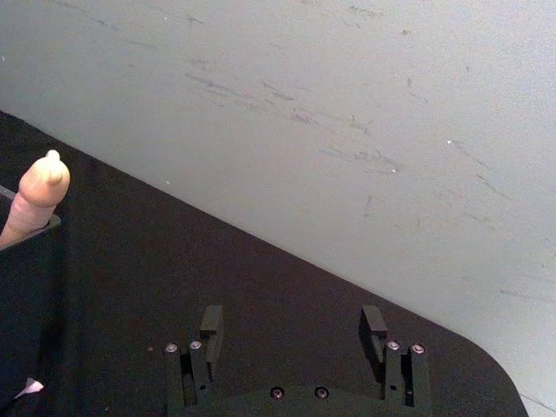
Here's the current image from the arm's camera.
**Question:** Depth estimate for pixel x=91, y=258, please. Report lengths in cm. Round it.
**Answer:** 34cm

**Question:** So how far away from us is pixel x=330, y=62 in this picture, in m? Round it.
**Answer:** 0.36m

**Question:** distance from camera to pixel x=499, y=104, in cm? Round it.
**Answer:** 33cm

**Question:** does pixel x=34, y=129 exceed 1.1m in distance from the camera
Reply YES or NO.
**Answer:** NO

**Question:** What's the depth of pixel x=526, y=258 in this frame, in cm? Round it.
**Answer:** 38cm

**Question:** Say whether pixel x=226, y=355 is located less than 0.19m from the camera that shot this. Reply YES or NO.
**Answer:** NO

